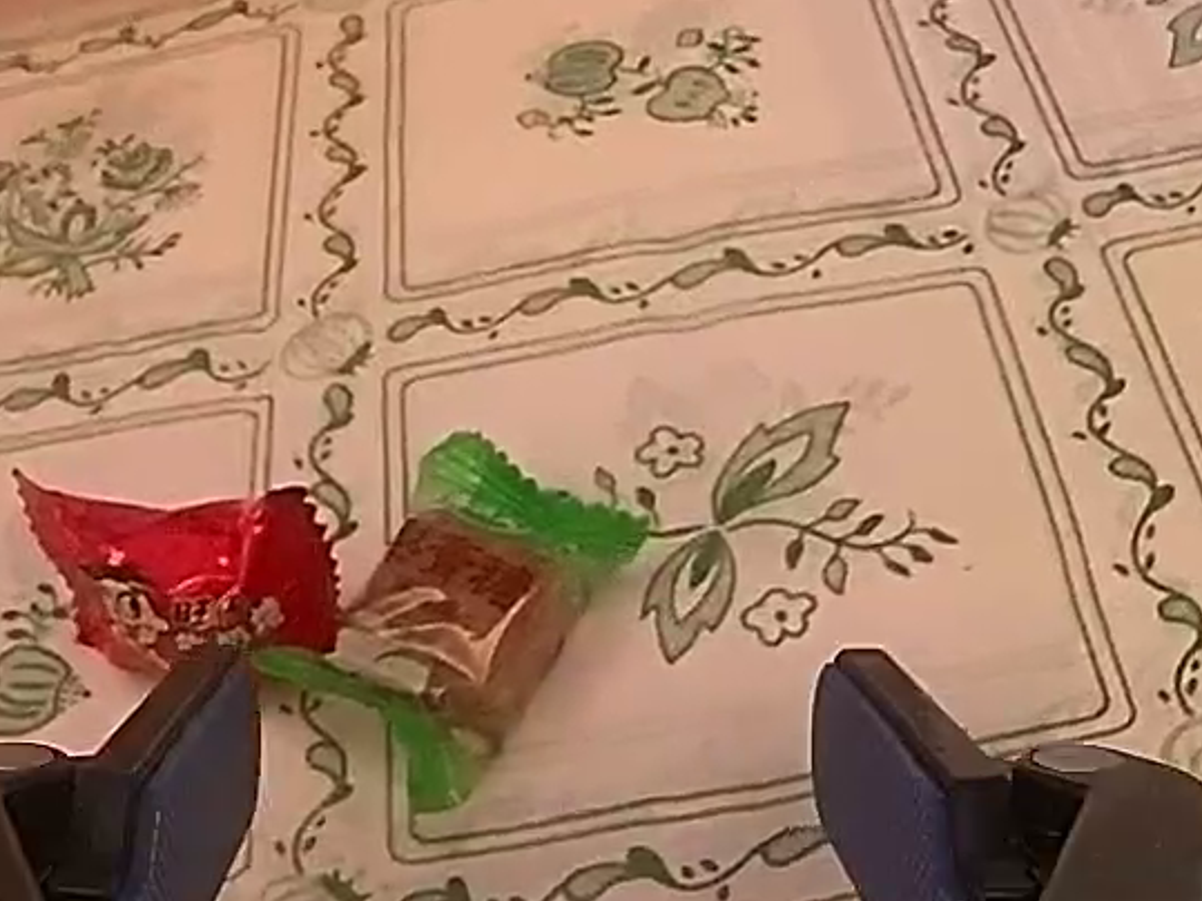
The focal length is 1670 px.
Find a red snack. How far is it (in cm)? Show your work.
Pixel: (161, 578)
Edges: (62, 576), (336, 587)
Size in the image = √((336 − 62)² + (587 − 576)²) = 274 px
True size ≈ 3.3 cm
Distance from the camera = focal length × true size ÷ size in the image = 1670 × 3.3 ÷ 274 = 20.1 cm
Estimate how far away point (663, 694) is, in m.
0.190
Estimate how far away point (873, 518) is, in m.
0.201
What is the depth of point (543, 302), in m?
0.239
